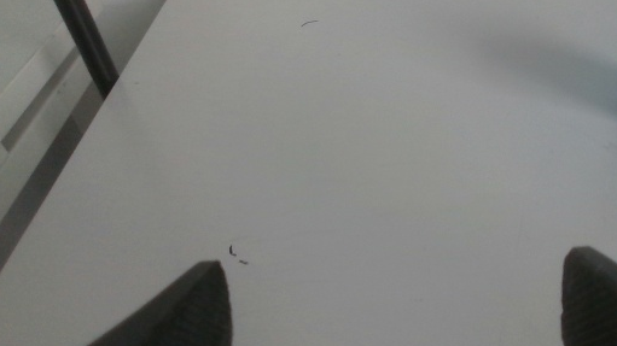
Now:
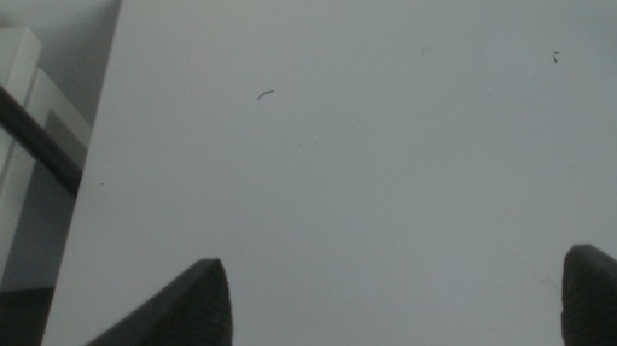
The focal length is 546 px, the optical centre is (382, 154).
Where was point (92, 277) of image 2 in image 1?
[120, 146]
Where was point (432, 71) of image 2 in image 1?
[477, 5]
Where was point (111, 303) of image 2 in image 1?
[136, 164]
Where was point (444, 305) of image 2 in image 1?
[495, 163]
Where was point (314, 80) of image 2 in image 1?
[359, 13]
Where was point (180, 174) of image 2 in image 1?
[221, 75]
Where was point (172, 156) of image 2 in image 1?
[214, 64]
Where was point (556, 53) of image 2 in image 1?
out of view
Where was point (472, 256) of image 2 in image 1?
[525, 126]
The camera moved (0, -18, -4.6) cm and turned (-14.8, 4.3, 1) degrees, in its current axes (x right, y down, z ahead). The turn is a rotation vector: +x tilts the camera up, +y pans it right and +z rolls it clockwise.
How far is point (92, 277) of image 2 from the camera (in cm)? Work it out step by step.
Match in image 1: (120, 146)
Lens distortion: small
With the camera's turn undone = (120, 146) rotated by (14.8, -4.3, -1) degrees = (55, 3)
Parallax in y = 3 − 277 = -274 px
Pixels from centre = 3 − 154 = -151 px
Depth = (focal length × move down − pixels from centre × move ahead) ÷ parallax = (546 × (-18) − (-151) × (-4.6)) ÷ (-274) = (-9828 − 694.6) ÷ (-274) = -10522.6 ÷ (-274) = 38.4 cm
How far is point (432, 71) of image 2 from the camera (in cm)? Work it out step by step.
Match in image 1: (477, 5)
Lens distortion: small
With the camera's turn undone = (477, 5) rotated by (14.8, -4.3, -1) degrees = (439, -161)
Parallax in y = -161 − 71 = -232 px
Pixels from centre = -161 − 154 = -315 px
Depth = (focal length × move down − pixels from centre × move ahead) ÷ parallax = (546 × (-18) − (-315) × (-4.6)) ÷ (-232) = (-9828 − 1449) ÷ (-232) = -11277 ÷ (-232) = 48.6 cm
